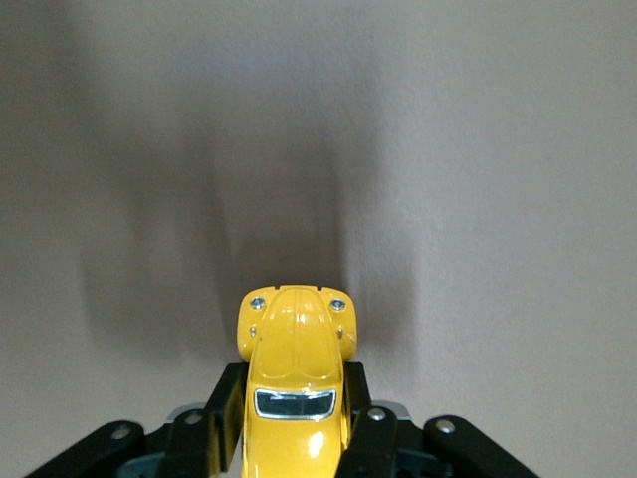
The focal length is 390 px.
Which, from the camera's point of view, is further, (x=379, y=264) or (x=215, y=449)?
(x=379, y=264)

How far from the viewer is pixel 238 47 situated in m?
0.148

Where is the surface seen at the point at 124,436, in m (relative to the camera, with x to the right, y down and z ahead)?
(-0.054, 0.054, 0.105)

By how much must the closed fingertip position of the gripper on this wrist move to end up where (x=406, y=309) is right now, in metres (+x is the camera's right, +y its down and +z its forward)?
(0.047, -0.030, 0.001)

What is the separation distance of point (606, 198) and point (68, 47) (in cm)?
22.5

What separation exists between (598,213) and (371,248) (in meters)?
0.097

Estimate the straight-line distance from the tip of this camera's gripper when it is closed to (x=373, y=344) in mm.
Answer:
37

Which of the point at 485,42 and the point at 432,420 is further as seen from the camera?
the point at 485,42

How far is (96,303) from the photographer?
0.163 metres

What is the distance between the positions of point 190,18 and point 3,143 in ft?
0.295

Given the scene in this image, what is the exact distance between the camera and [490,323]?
166 mm

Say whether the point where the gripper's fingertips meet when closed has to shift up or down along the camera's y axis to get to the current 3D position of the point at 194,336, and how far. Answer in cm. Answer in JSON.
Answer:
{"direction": "up", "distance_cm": 1.8}

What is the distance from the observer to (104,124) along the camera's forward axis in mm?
153

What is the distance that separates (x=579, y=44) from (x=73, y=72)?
19.9 cm

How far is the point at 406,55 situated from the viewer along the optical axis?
149 millimetres

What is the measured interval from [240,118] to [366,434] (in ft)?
0.394

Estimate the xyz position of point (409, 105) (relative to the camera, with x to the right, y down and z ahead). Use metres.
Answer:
(0.035, -0.054, 0.152)

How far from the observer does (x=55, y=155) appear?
0.154 m

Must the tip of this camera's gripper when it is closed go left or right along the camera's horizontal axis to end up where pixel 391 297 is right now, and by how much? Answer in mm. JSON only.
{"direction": "right", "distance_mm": 41}

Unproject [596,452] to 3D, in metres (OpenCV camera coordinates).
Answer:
(0.128, 0.098, 0.177)

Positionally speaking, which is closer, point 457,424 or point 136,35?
point 457,424

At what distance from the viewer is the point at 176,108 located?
0.151 m

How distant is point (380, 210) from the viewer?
6.23 inches

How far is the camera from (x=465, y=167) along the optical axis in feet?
0.511

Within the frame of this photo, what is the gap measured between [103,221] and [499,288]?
169 mm
